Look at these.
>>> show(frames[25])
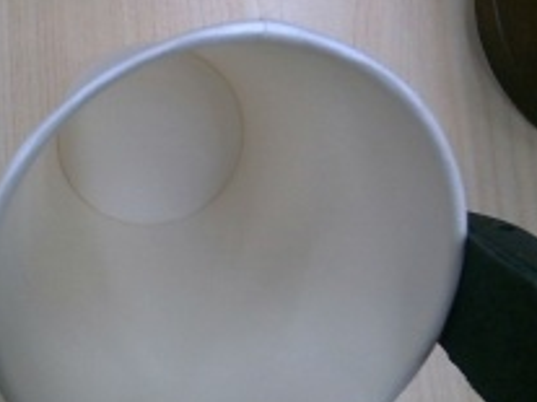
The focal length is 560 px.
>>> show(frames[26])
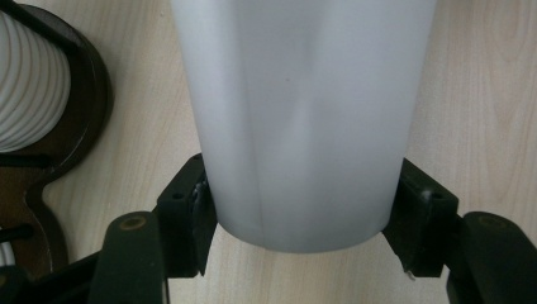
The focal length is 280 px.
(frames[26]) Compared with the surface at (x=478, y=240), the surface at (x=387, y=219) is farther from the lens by 2.1 centimeters.
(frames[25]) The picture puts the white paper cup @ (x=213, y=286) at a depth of 12.9 centimeters.
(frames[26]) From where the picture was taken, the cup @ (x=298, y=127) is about 5.5 centimeters away.
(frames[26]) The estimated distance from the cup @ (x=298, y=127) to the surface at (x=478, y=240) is 4.4 centimeters.
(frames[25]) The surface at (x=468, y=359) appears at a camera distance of 9.2 centimeters.
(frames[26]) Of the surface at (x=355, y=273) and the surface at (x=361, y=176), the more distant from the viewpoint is the surface at (x=355, y=273).
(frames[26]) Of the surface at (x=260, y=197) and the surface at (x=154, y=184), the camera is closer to the surface at (x=260, y=197).
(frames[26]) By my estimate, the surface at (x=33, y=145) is 14.8 centimeters from the camera.
